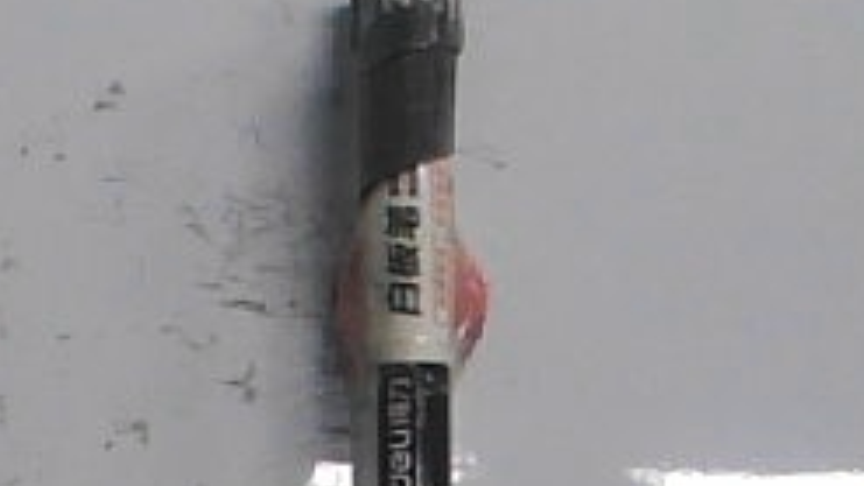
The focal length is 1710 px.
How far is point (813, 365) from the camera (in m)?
0.347
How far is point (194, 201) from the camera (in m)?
0.352
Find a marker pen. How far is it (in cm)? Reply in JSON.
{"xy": [411, 291], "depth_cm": 32.3}
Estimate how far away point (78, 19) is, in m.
0.355
